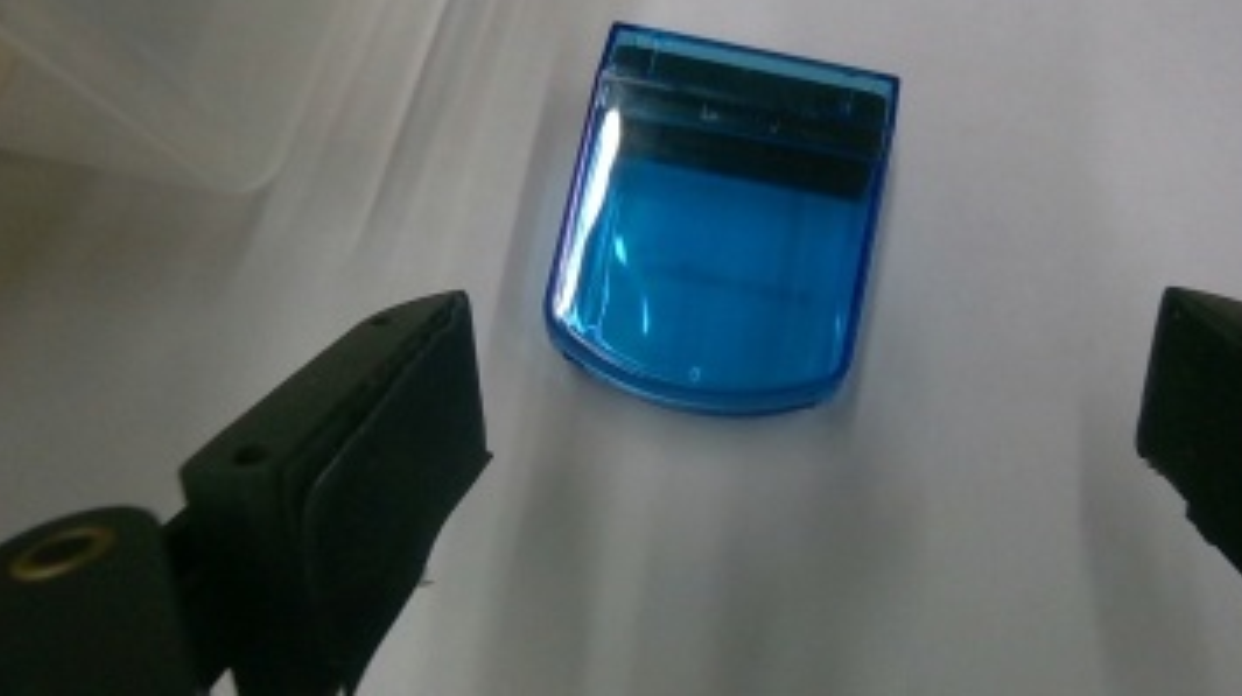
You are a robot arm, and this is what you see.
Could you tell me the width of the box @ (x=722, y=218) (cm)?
5.1 cm, roughly.
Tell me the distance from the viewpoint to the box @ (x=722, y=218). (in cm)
Maybe 12.7 cm.
